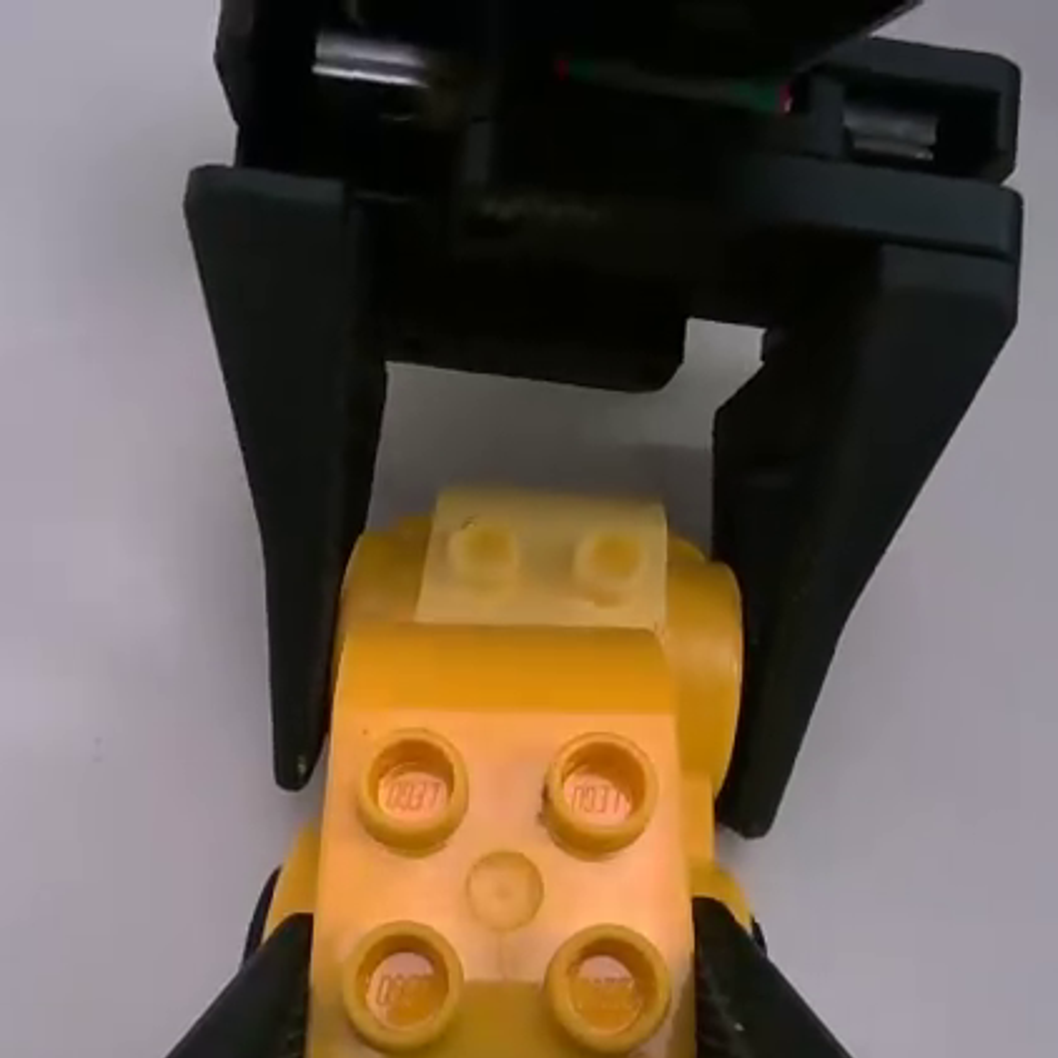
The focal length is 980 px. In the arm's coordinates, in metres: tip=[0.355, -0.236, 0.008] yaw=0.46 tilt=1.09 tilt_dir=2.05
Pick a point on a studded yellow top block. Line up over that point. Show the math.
Studded yellow top block: at (505, 866)
Spot straight below the gripper: (500, 966)
Error right in the picture ≈ 0.001 m
Error up in the picture ≈ 0.004 m
Picture right, in the arm's axes = (cos(yaw), sin(yaw)) = (cos(0.46), sin(0.46)) = (0.896, 0.444)
Picture up, in the arm's axes = (-sin(yaw), cos(yaw)) = (-0.444, 0.896)
Move = error right · picture right + error up · picture up = 0.001 · (0.896, 0.444) + 0.004 · (-0.444, 0.896) = (-0.001, 0.004) m
Goal = tip + move = (0.355, -0.236) + (-0.001, 0.004) = (0.354, -0.232) m
Length of the move = √((-0.001)² + 0.004²) = 0.004 m
Lined up before the move (within 0.02 m)? 0.004 < 0.02, so yes
